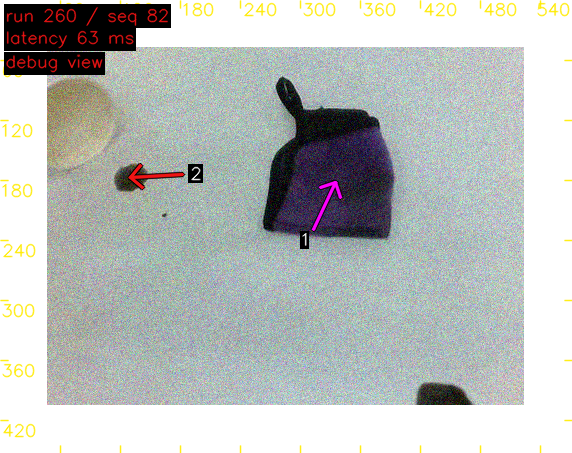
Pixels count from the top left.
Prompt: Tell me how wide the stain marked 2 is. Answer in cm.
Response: 3.1 cm

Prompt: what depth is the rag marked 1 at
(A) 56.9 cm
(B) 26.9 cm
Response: A

